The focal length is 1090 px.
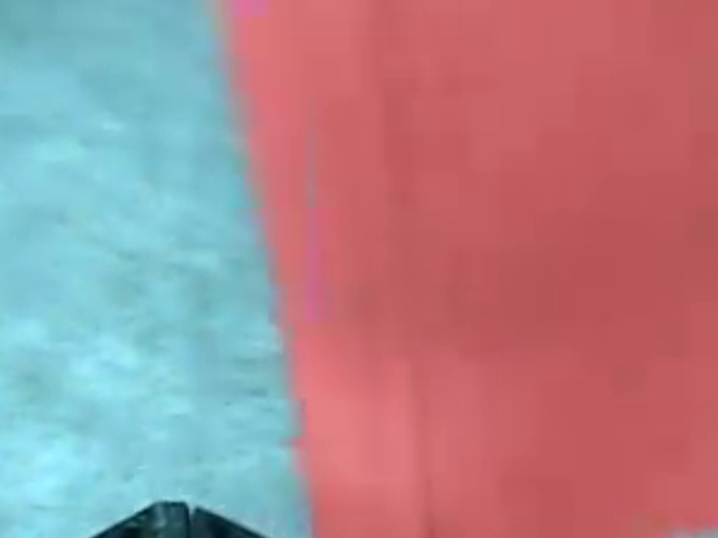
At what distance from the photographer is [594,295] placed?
166 mm

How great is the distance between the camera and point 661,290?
16.7cm

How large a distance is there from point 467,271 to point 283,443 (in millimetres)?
39

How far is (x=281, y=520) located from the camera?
175mm

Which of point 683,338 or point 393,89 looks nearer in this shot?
point 393,89

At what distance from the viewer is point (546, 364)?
0.558 ft

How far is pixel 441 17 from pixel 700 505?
9.2 centimetres

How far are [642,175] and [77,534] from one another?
0.338ft

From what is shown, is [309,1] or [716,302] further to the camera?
[716,302]

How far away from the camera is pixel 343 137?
0.499ft

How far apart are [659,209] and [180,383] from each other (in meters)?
0.07

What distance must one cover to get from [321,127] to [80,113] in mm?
33

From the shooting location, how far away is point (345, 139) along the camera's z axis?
0.499ft

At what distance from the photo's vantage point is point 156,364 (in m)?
0.16

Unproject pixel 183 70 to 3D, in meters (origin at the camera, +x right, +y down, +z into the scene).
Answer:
(-0.023, -0.026, 0.146)

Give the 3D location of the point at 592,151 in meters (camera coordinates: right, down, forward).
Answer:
(0.032, -0.016, 0.157)

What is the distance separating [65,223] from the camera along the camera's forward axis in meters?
0.15

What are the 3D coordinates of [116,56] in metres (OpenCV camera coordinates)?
(-0.032, -0.028, 0.144)

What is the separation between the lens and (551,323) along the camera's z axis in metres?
0.17
